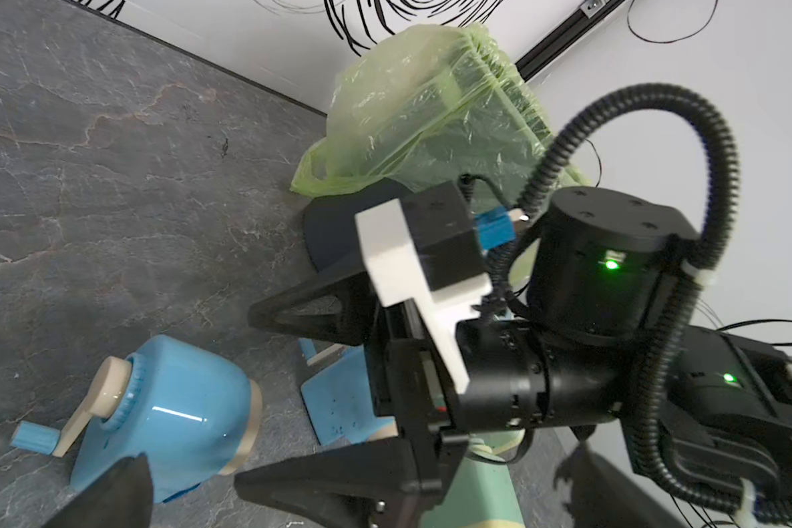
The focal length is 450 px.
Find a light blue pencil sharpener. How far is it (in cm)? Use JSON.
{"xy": [171, 404], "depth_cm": 21.0}
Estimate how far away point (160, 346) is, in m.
0.23
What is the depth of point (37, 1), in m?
0.39
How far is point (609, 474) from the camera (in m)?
0.08
